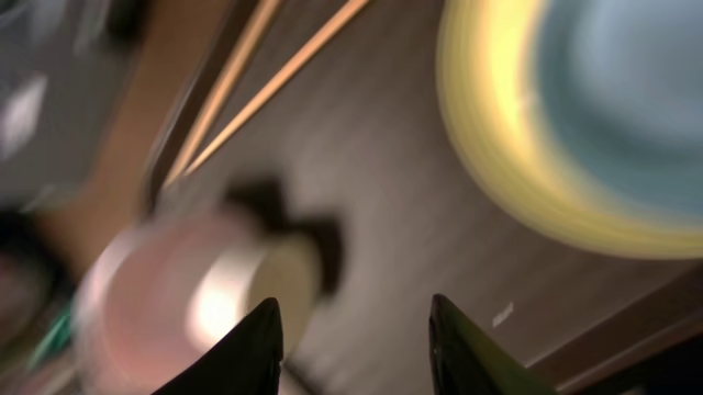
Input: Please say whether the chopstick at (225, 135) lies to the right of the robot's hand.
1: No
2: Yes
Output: 1
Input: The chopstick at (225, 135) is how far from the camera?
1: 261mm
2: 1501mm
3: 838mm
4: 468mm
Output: 1
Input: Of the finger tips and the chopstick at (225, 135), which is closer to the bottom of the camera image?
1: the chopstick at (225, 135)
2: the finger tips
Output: 2
